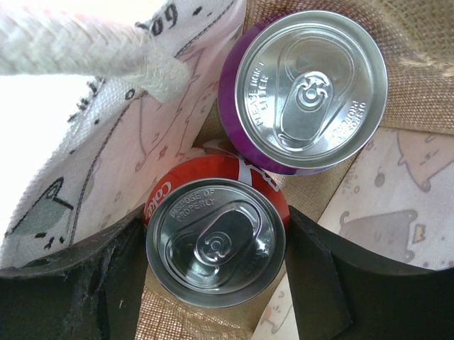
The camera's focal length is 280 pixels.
Tell me the width of the purple can in the real world. (Unit: mm) Roughly is fine. Number only.

58

